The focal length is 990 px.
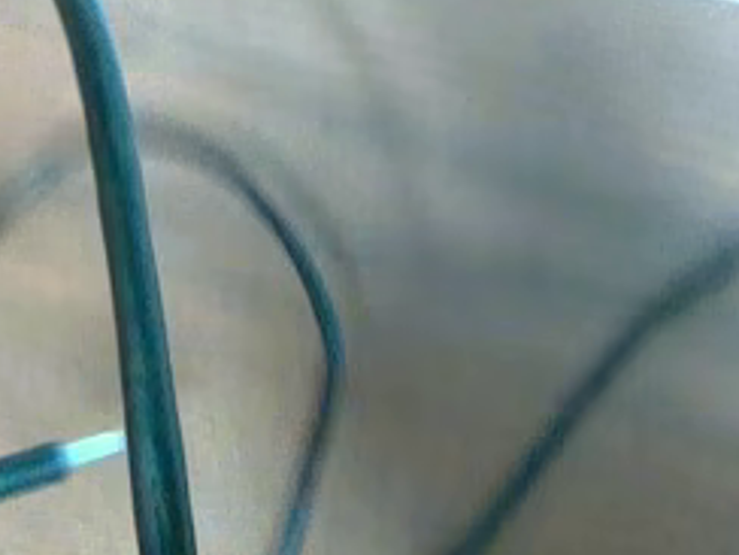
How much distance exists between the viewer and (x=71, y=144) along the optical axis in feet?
0.975

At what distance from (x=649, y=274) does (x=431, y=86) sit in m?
0.083

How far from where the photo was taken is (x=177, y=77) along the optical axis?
0.307 meters

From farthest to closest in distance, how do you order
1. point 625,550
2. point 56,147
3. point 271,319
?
point 56,147 > point 271,319 > point 625,550

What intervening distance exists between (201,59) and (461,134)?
85mm

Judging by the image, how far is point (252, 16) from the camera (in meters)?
0.316

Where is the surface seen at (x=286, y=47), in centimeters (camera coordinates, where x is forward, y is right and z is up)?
(31.0, -2.7, 7.2)

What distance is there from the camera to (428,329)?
270 mm

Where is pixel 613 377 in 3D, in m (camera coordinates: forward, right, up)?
(0.264, 0.060, -0.025)

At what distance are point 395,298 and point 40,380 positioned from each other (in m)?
0.101

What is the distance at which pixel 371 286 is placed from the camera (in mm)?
275

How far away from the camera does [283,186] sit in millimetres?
289

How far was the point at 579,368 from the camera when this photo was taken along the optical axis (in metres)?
0.265

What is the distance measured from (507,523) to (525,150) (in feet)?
0.347

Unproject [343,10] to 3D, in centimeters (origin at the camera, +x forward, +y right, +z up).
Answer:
(31.6, -0.9, 8.4)

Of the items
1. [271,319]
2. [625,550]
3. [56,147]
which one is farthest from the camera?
[56,147]

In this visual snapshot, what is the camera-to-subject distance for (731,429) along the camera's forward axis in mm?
258

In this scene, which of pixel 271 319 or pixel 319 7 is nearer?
pixel 271 319

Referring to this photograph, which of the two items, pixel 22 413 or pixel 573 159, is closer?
pixel 22 413

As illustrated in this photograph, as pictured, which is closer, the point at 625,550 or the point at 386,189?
the point at 625,550

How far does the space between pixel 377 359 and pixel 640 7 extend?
0.446 ft

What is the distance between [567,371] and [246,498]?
0.289 ft

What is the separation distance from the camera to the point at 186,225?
28.4 centimetres
